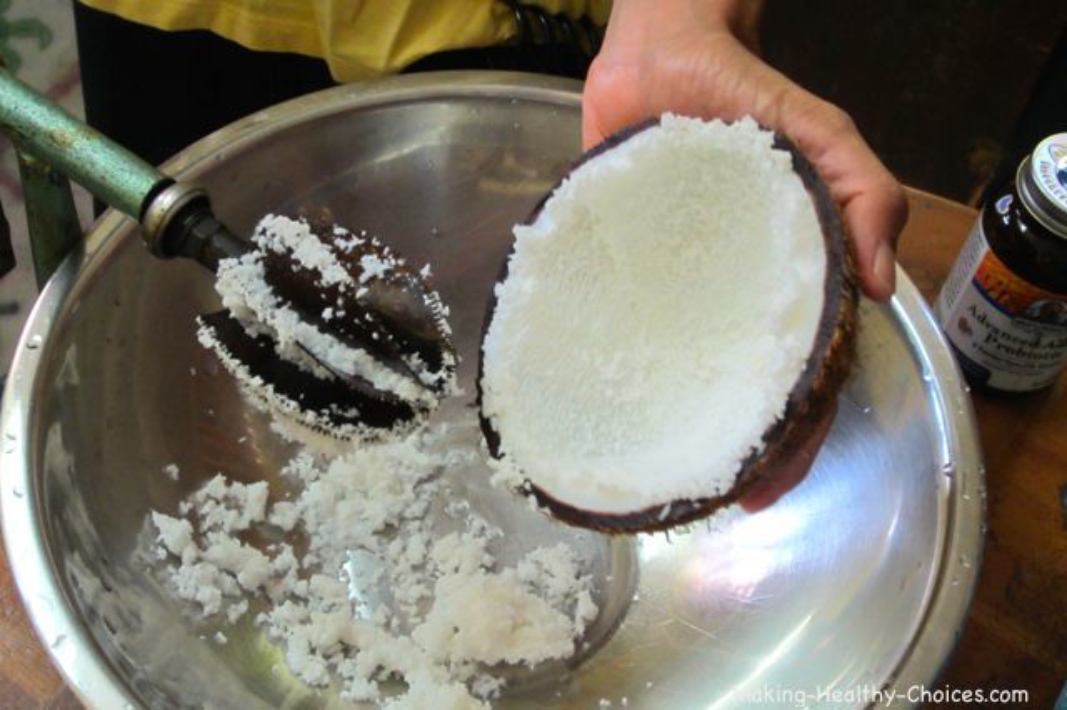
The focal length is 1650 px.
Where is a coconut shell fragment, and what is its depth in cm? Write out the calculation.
Pixel: (669, 325)
Edge pixels: (556, 515), (782, 139)
Span in the image = √((782 − 556)² + (515 − 139)²) = 439 px
Actual span ≈ 12.0 cm
Distance = focal length × actual span / span in the image = 1650 × 12.0 / 439 = 45.1 cm
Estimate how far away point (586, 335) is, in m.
0.472
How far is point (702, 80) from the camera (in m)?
0.481
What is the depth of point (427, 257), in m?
0.575
